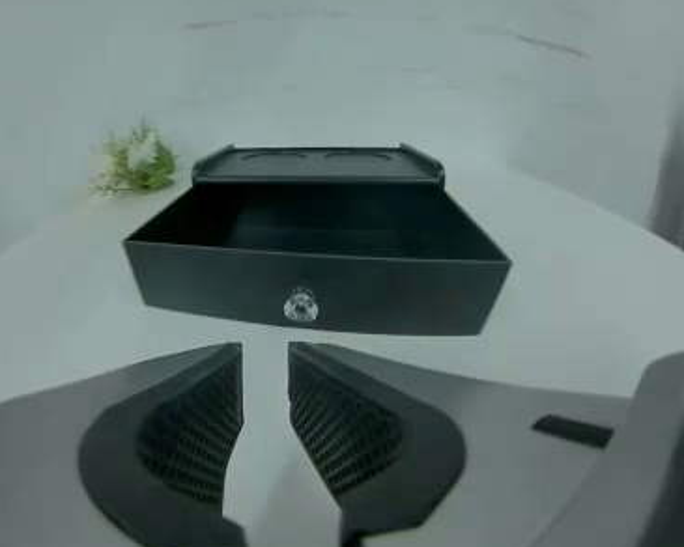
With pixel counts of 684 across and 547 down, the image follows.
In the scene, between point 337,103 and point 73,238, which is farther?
point 337,103

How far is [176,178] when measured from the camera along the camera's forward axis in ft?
1.517

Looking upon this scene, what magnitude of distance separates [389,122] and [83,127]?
698 mm

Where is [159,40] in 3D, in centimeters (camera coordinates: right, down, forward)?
(-33.7, -45.2, 34.9)

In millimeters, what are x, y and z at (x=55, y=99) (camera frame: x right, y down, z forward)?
(-641, -376, 345)

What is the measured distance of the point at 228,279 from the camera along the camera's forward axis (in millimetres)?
166

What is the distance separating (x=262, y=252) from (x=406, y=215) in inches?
6.90

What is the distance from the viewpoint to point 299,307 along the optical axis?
170 millimetres

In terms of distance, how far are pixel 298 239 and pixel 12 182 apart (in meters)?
0.879

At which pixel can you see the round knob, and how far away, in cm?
(301, 303), 16.9 cm

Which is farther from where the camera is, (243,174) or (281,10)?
(281,10)

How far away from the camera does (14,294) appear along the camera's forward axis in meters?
0.163

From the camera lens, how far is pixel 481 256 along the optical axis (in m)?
0.186

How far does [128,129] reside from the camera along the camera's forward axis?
43.4cm

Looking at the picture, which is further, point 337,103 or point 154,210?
point 337,103

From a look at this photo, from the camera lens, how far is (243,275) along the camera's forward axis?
164mm

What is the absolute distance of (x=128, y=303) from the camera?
0.623 ft

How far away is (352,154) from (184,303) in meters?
0.269
